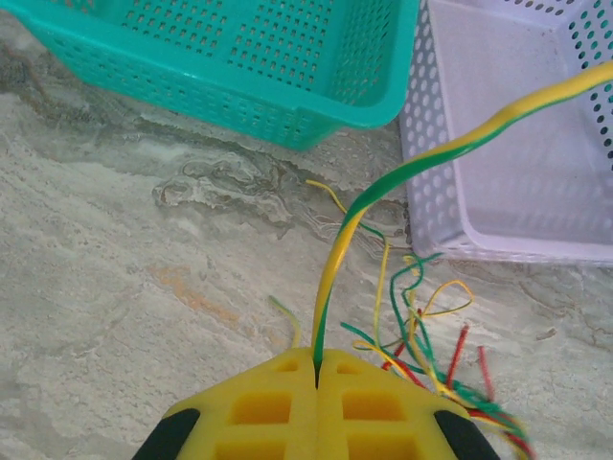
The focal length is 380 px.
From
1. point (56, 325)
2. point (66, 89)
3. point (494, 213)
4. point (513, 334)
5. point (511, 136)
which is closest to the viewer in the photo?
point (56, 325)

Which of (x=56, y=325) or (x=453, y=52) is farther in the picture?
(x=453, y=52)

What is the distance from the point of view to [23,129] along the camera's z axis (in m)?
0.27

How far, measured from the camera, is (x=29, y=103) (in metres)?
0.27

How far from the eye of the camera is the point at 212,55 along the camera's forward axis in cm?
32.3

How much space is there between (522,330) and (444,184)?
0.520 ft

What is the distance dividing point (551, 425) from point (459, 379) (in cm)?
8.9

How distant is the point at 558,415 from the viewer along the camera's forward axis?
0.30m

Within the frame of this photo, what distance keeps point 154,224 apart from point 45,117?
114 mm

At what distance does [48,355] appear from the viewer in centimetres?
22.8

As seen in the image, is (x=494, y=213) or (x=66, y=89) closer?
(x=66, y=89)

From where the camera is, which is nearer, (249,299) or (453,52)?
(249,299)

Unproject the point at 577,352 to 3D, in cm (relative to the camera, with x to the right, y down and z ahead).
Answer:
(23.6, 10.8, 32.9)

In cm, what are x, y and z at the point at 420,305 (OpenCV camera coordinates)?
(8.8, 6.0, 30.4)

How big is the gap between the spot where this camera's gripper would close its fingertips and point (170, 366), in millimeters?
185

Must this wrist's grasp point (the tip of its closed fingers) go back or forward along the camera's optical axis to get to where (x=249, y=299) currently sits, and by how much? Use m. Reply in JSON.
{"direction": "forward", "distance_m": 0.178}

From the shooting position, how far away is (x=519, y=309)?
12.91 inches

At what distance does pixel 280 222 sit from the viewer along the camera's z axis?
0.29 meters

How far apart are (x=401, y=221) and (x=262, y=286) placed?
0.13m

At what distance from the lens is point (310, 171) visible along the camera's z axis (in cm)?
31.6

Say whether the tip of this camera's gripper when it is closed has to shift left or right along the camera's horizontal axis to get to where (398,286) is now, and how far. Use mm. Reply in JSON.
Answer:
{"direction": "right", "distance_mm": 70}

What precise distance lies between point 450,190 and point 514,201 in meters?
0.15

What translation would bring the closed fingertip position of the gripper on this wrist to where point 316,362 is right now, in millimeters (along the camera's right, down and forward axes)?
(0, -6, -11)

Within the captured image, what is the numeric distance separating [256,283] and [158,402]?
9.9 centimetres

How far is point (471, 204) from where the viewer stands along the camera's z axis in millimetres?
348

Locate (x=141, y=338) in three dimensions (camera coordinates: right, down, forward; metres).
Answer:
(-0.111, 0.071, 0.244)

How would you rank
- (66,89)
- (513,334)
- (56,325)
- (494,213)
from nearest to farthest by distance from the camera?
(56,325) → (66,89) → (513,334) → (494,213)
